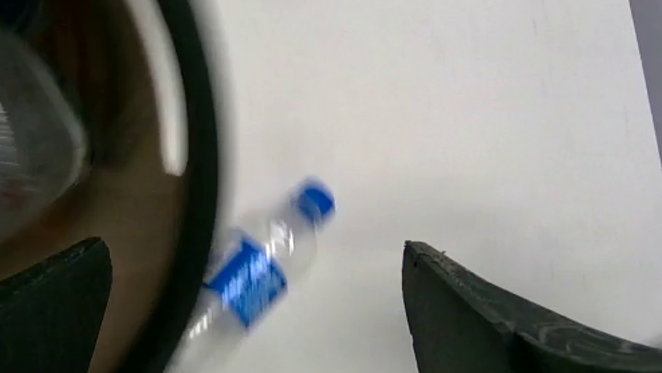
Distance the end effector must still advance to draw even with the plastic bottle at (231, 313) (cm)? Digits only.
6.7
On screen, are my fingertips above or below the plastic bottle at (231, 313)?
above
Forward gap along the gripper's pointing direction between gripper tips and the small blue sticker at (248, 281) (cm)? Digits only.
8.4
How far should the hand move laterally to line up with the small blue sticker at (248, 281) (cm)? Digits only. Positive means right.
-1.0
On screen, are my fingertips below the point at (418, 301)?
no
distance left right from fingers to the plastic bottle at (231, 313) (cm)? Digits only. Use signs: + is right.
-2.1
